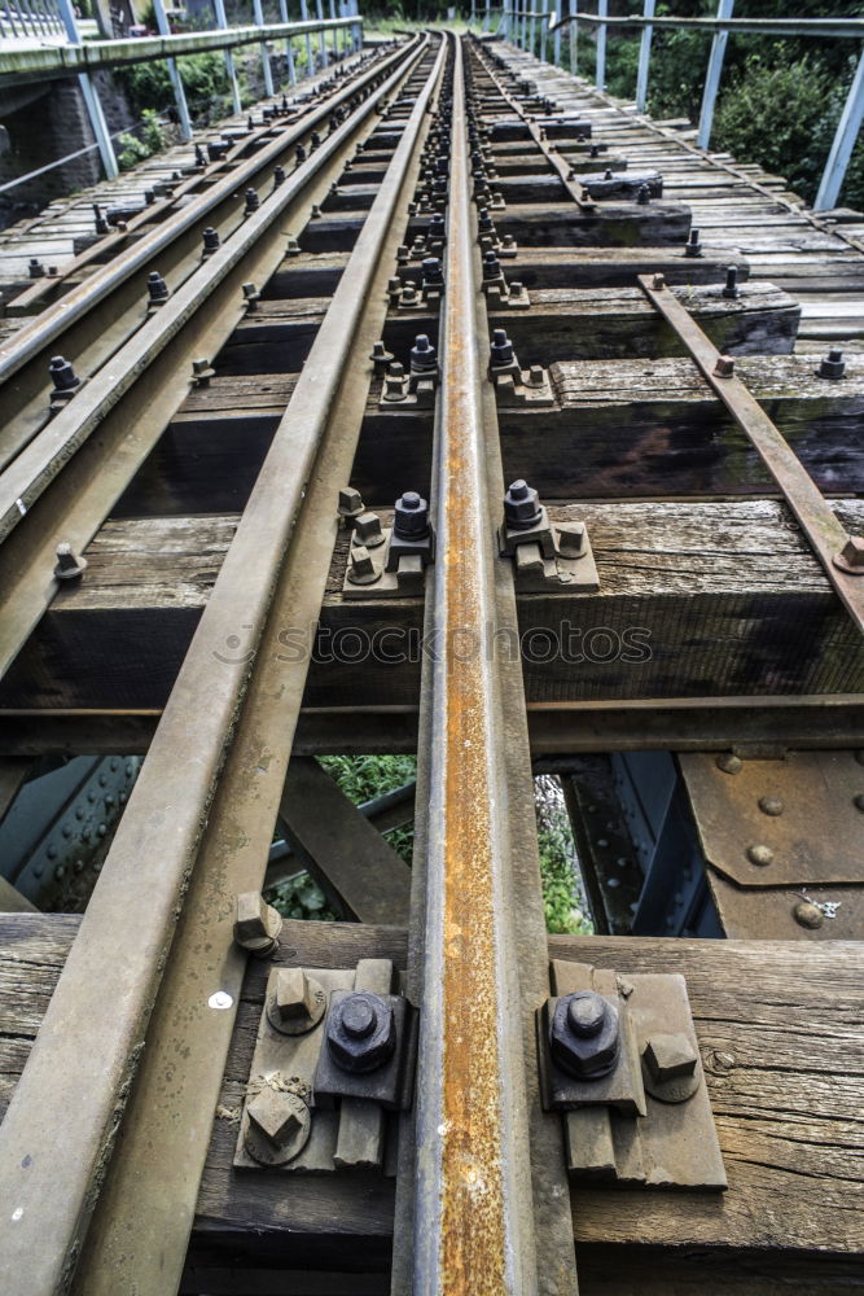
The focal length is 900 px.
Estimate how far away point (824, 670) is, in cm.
119.3
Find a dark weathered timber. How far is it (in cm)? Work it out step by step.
Position in the image: (539, 327)
Endpoints: (223, 347), (798, 316)
Size in pixels = sqrt((798 - 223)^2 + (347 - 316)^2) = 576 px
Physical size: about 122.7 cm
Distance = focal length * physical size / size in pixels = 900 * 122.7 / 576 = 191.7 cm
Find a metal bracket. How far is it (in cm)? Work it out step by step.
Position in the image: (627, 1080)
Endpoints: (578, 963), (674, 1186)
Size in pixels = sqrt((674 - 578)^2 + (1186 - 963)^2) = 243 px
Physical size: about 19.9 cm
Distance = focal length * physical size / size in pixels = 900 * 19.9 / 243 = 73.7 cm
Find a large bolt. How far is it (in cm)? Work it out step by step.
Position in the image: (584, 1034)
Endpoints: (582, 990), (587, 1078)
Size in pixels = sqrt((587 - 582)^2 + (1078 - 990)^2) = 88 px
Physical size: about 7.2 cm
Distance = focal length * physical size / size in pixels = 900 * 7.2 / 88 = 73.6 cm
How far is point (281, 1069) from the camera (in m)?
0.78
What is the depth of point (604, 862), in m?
2.26
